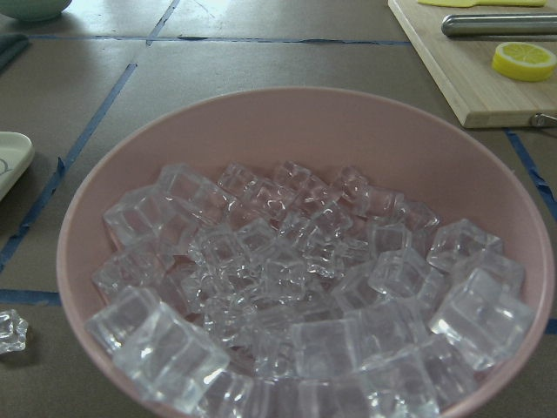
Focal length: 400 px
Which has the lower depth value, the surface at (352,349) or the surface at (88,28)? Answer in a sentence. Looking at the surface at (352,349) and the surface at (88,28), the camera sits closer to the surface at (352,349).
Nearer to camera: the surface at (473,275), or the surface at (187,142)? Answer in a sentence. Between the surface at (187,142) and the surface at (473,275), the nearer to the camera turns out to be the surface at (473,275).
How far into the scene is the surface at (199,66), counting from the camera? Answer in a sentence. From the viewpoint of this photo, the surface at (199,66) is 0.477 metres away.
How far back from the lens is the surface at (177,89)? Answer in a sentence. In camera coordinates, the surface at (177,89) has a depth of 0.441 metres.
